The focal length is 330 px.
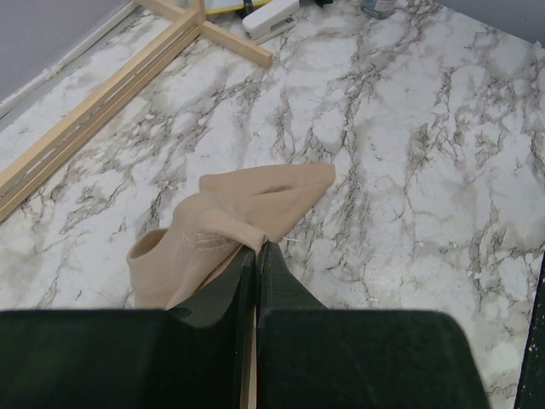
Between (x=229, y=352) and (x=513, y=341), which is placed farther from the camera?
(x=513, y=341)

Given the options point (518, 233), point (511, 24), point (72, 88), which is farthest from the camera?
point (511, 24)

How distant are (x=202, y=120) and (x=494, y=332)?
460 mm

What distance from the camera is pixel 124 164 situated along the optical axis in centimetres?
43.5

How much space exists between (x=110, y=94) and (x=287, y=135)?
24.2cm

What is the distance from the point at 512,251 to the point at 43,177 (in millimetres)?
605

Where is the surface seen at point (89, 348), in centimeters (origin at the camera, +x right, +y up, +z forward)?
(-1.7, -1.3, 3.1)

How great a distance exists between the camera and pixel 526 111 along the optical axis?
54.1cm

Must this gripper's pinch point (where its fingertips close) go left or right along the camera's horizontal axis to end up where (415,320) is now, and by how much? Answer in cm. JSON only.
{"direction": "right", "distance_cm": 2.1}

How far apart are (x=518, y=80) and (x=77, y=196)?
713 mm

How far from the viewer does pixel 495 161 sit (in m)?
0.49

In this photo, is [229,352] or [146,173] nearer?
[229,352]

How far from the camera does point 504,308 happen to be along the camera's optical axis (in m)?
0.40

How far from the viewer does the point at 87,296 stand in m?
0.36

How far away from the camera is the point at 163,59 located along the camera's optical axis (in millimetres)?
496

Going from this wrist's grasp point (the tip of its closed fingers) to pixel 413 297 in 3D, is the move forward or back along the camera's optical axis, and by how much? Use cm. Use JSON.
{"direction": "forward", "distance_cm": 24.8}

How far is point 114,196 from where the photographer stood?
1.362 feet

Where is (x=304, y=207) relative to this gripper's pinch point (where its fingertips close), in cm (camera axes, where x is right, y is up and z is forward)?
(4.4, 2.0, 27.7)

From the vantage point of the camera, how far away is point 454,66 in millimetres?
568

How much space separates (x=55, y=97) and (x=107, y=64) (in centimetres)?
9.0

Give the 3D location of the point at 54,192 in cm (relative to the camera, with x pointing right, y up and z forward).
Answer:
(-27.5, 2.1, 41.0)

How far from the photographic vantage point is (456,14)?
0.63m

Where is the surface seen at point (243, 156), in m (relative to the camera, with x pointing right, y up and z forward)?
(-0.044, 0.072, 0.456)

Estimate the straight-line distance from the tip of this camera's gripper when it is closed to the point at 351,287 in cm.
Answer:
27.6

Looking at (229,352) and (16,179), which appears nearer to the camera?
(229,352)

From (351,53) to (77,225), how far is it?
1.598 feet

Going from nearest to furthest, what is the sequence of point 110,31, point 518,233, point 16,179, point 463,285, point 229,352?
point 229,352 < point 16,179 < point 463,285 < point 518,233 < point 110,31
